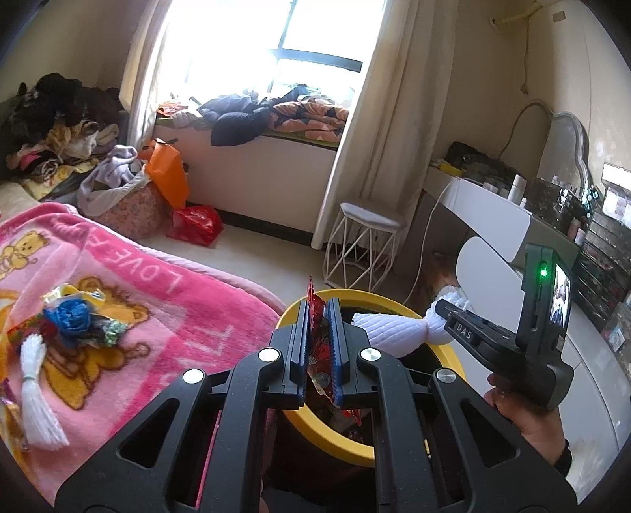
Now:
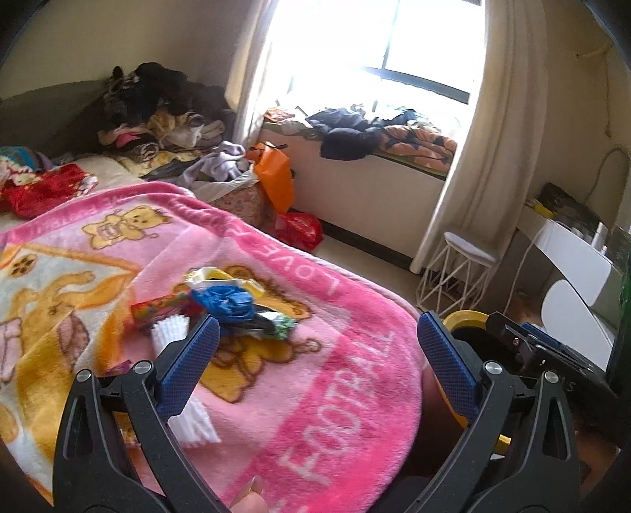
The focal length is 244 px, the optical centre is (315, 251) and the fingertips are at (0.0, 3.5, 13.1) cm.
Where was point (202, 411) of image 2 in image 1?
[53, 418]
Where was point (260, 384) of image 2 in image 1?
[96, 392]
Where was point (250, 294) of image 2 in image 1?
[87, 305]
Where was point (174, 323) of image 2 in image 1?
[30, 342]
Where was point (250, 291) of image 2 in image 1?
[90, 302]
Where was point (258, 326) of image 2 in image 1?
[94, 336]
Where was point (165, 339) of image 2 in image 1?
[26, 358]
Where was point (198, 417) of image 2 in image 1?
[51, 423]
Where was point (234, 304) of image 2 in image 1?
[72, 317]
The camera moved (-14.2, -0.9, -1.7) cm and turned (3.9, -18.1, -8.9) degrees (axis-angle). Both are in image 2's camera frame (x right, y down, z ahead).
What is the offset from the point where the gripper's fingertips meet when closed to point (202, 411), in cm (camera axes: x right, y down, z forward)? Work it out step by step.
Same point in image 1: (53, 418)
Lens distortion: too large to triangulate
Estimated depth: about 15.9 cm
Right of the camera: about -9.7 cm
Down from the camera: about 13.8 cm
From the fingertips = (right, down, depth) - fingertips = (-9.7, 13.8, 15.9) - (0.0, 3.5, 13.1) = (-9.7, 10.3, 2.8) cm
Would closing now pinch that exact spot? no
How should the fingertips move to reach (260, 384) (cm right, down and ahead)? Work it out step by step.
Same point in image 1: (96, 392)
Lens distortion: too large to triangulate
Estimated depth: about 21.8 cm
Right of the camera: about -5.7 cm
Down from the camera: about 13.7 cm
From the fingertips = (right, down, depth) - fingertips = (-5.7, 13.7, 21.8) - (0.0, 3.5, 13.1) = (-5.7, 10.2, 8.7) cm
Would closing now pinch that exact spot? no
